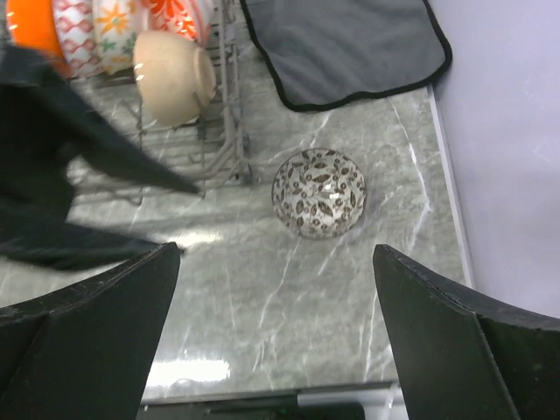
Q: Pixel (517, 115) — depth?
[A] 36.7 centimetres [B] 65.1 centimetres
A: A
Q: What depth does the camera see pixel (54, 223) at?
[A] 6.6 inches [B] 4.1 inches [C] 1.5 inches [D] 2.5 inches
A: A
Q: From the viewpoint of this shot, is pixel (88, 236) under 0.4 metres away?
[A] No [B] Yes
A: B
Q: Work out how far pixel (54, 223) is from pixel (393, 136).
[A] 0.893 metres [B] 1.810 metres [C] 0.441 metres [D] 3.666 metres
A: C
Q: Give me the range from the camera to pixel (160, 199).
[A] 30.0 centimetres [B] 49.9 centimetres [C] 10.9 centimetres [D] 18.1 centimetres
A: B
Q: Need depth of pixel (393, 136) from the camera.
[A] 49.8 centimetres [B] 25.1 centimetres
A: A
